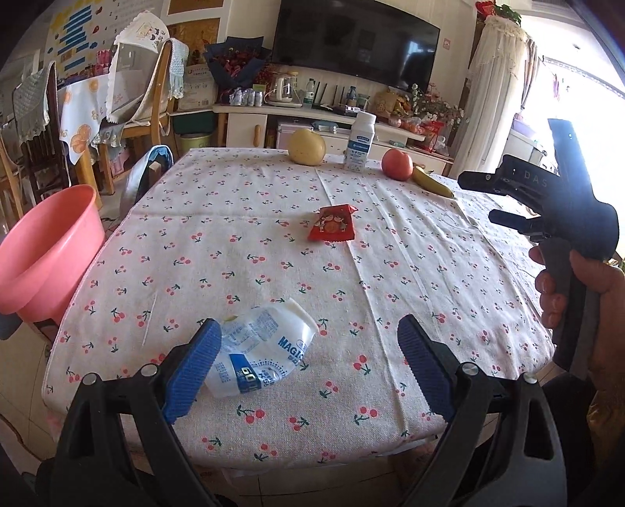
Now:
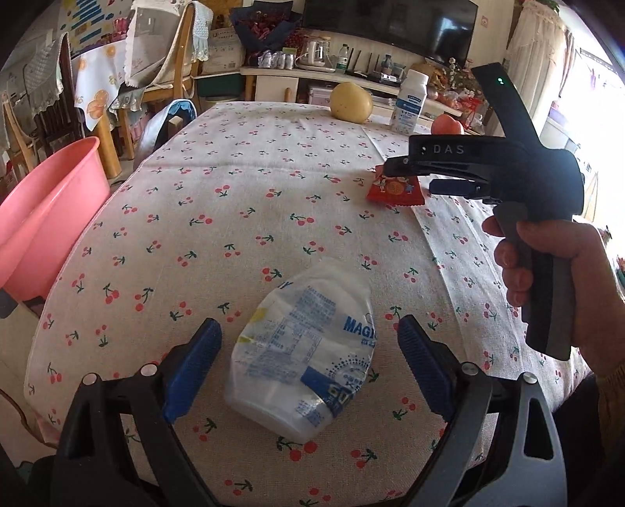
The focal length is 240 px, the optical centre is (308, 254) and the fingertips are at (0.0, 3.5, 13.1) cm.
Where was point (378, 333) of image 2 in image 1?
[309, 337]
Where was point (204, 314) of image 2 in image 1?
[188, 326]
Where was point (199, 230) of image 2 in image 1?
[181, 268]
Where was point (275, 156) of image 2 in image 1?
[237, 205]
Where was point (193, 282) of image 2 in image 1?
[179, 305]
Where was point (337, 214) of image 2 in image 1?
[283, 253]
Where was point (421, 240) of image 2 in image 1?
[351, 267]
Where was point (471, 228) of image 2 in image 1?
[404, 253]
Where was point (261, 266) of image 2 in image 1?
[225, 293]
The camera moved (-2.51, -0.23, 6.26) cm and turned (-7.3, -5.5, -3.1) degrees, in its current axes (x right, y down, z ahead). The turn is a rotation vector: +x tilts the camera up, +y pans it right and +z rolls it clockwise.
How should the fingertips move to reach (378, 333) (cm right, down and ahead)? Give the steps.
In image 1: (309, 337)
Lens distortion: too large to triangulate
Depth ~ 12.9 cm
Right of the camera ~ 4.0 cm
Down from the camera ~ 4.5 cm
From the fingertips = (right, down, depth) - fingertips = (4.0, 4.5, 12.9) - (0.0, 3.5, 13.1) = (4.0, 1.0, -0.2) cm
If I closed now, would that point be between the fingertips? maybe
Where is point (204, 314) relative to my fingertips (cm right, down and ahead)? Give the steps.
In image 1: (188, 326)
Lens distortion: too large to triangulate
Depth ~ 12.3 cm
Right of the camera ~ -5.9 cm
Down from the camera ~ 3.3 cm
From the fingertips = (right, down, depth) - fingertips = (-5.9, 3.3, 12.3) - (0.0, 3.5, 13.1) = (-5.9, -0.2, -0.8) cm
If I closed now, would that point be between the fingertips? no
